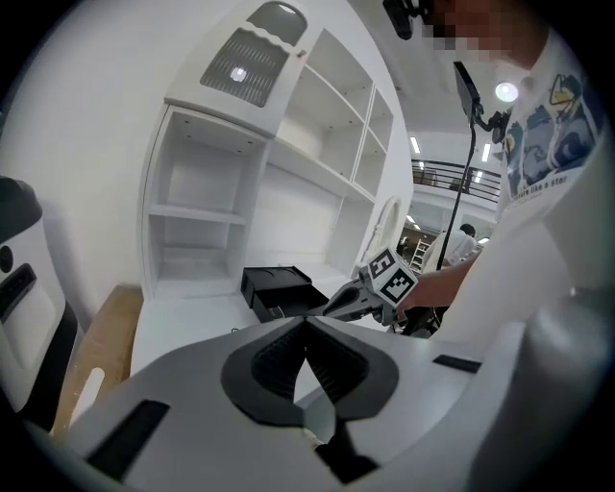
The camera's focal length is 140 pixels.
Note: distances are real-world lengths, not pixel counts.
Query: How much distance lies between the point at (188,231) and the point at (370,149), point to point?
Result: about 104.0 centimeters
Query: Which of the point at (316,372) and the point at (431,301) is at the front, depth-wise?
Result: the point at (316,372)
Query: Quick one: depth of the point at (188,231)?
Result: about 48.0 centimeters
